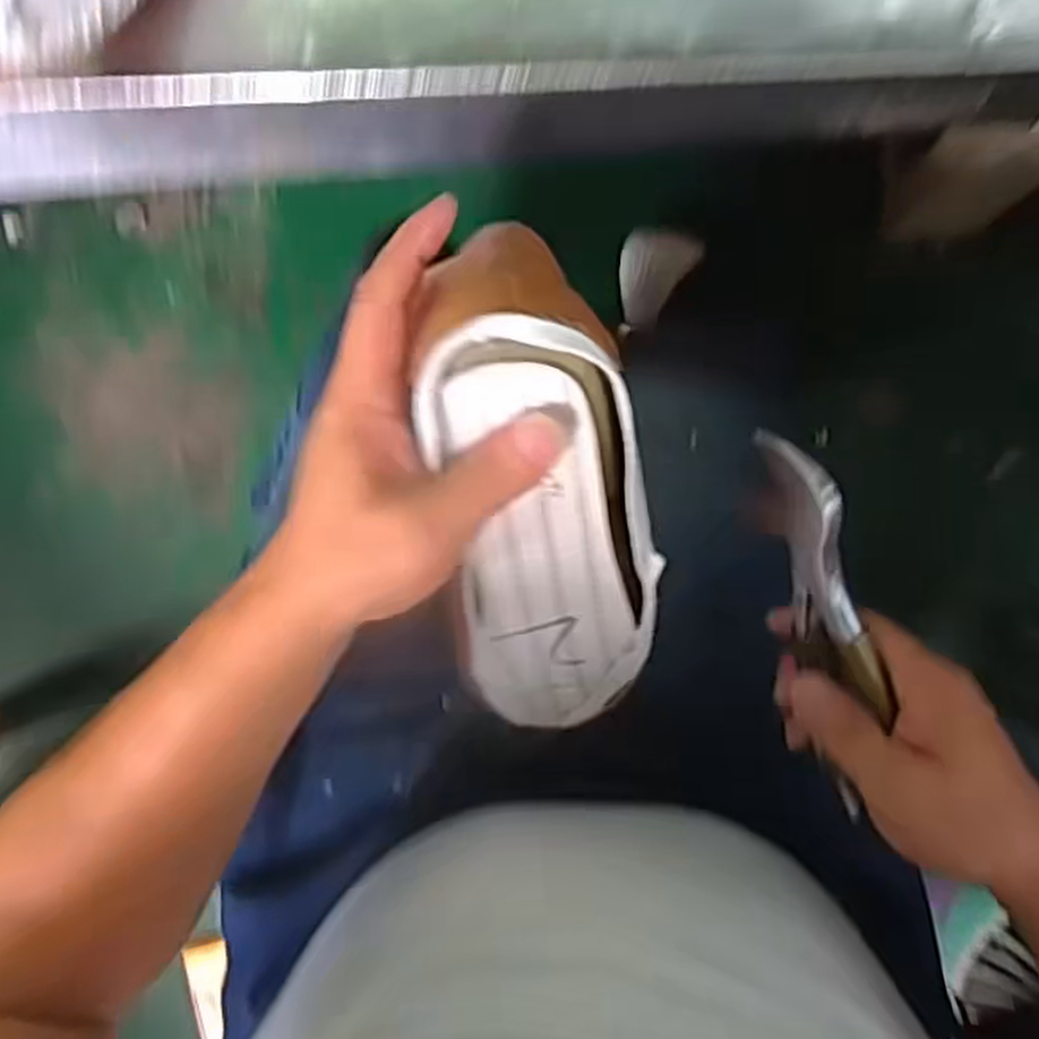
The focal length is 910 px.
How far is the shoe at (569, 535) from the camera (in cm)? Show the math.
Opposite edges: (480, 229), (588, 721)
True size across the view ≈ 21.2 cm
Size in the image = √((588 - 480)² + (721 - 229)²) = 504 px
Distance from the camera = focal length · true size / size in the image = 910 · 21.2 / 504 = 38.3 cm
